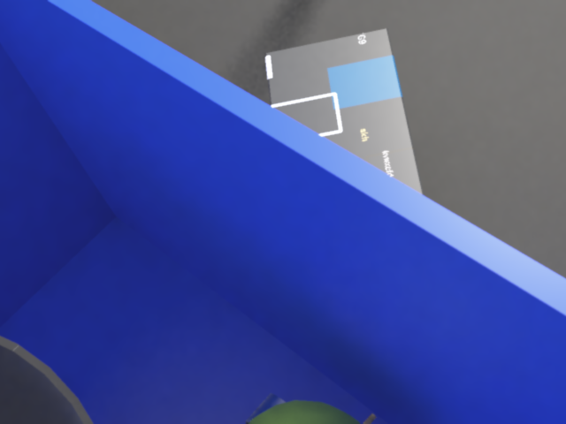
Prompt: 100 cm: is the surface at (43, 239) farther than that from the camera?
Response: no

Prompt: how far is it the surface at (249, 407) to the surface at (493, 26)
Use centimeters.
Response: 29.0

Prompt: Depth ordering question: the surface at (493, 26) in front of the surface at (477, 278) relative to the camera?
Response: no

Prompt: Which has the larger depth value, the surface at (115, 131) or the surface at (187, 366)?
Response: surface at (187, 366)

Prompt: If I drew a straight line from the surface at (115, 131) to the surface at (202, 206), how long would it be in centimeters?
Response: 5.2

Prompt: For this image, determine the depth of the surface at (249, 407). Use centimeters.
Response: 44.1

